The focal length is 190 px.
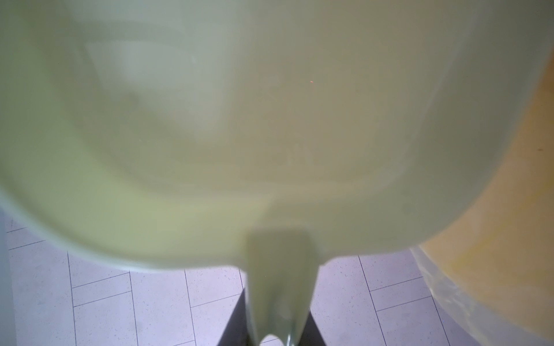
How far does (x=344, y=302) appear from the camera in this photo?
413 mm

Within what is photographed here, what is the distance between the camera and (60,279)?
439 mm

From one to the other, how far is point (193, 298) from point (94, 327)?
22.1 centimetres

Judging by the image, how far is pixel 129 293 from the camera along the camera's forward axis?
1.402 feet

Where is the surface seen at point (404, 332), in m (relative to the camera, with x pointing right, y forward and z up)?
(0.280, 0.392, -0.280)

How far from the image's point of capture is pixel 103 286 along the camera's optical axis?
43.2 centimetres

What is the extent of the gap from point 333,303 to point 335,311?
15 mm

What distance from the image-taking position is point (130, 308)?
1.381 feet

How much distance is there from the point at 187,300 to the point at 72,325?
25.8 cm

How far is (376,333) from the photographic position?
397 millimetres

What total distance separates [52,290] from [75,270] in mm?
64

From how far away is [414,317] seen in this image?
0.40 m

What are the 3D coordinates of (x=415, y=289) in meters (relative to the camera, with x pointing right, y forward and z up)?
(0.312, 0.404, -0.206)

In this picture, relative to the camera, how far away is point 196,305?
41.7 centimetres

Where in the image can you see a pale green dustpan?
(270,120)

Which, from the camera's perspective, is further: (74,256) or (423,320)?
(74,256)
